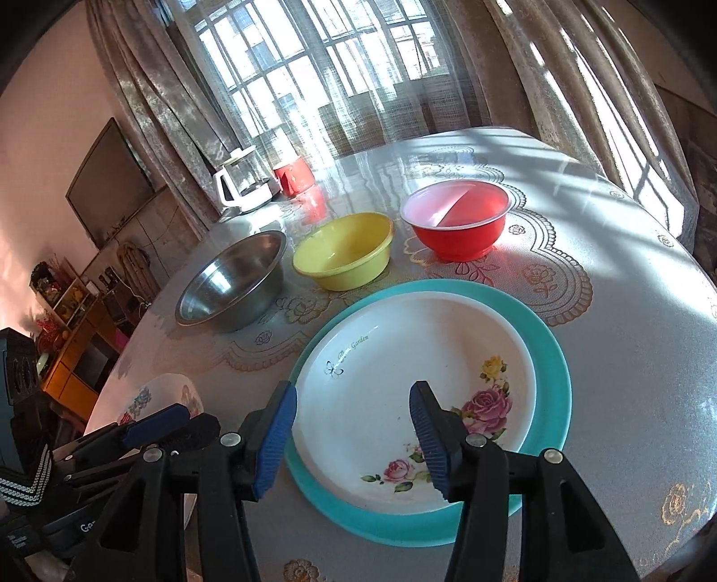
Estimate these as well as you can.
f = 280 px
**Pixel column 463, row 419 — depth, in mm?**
~149 mm

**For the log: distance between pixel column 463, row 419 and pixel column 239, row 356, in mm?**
~235 mm

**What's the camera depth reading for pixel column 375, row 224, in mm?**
~305 mm

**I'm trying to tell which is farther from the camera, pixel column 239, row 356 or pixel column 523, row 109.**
pixel column 523, row 109

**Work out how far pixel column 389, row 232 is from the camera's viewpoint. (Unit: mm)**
~262 mm

